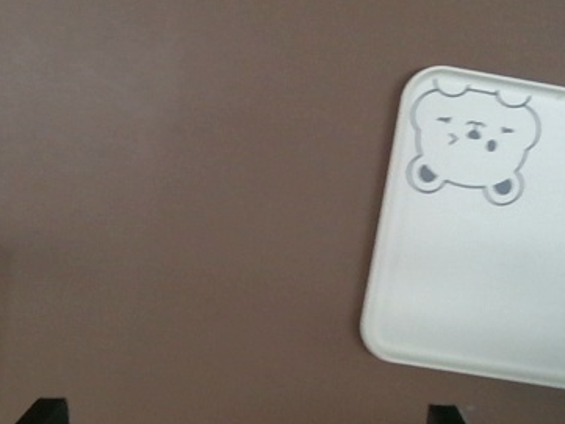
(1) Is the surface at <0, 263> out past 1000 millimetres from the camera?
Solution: No.
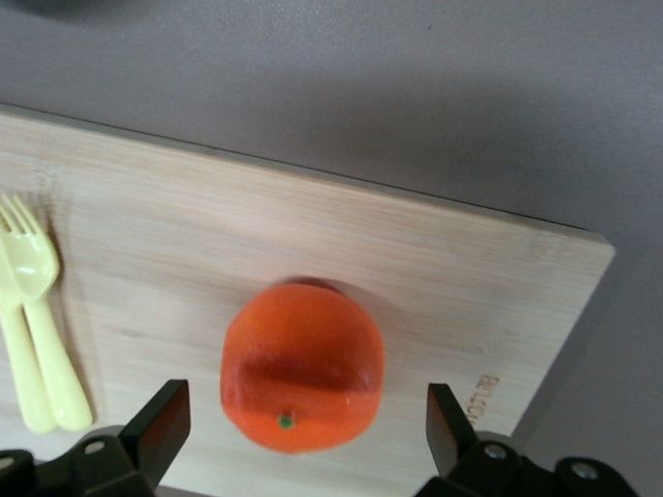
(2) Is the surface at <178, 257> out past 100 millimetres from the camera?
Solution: Yes.
